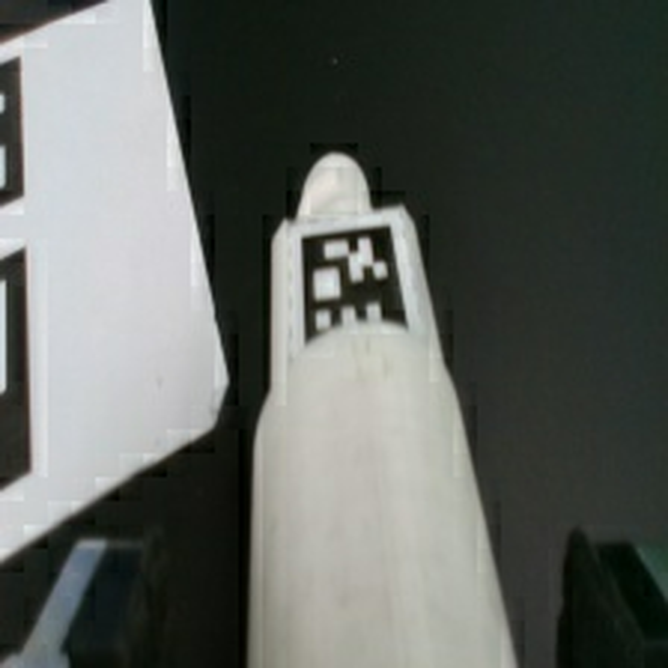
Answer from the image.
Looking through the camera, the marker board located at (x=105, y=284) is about 5.5 inches away.
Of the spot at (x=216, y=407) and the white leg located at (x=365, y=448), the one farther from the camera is the spot at (x=216, y=407).
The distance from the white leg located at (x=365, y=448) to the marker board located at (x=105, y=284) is 4.0 inches.
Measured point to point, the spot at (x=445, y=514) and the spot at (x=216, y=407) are 2.9 inches apart.
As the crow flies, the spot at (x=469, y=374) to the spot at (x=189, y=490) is 3.0 inches.
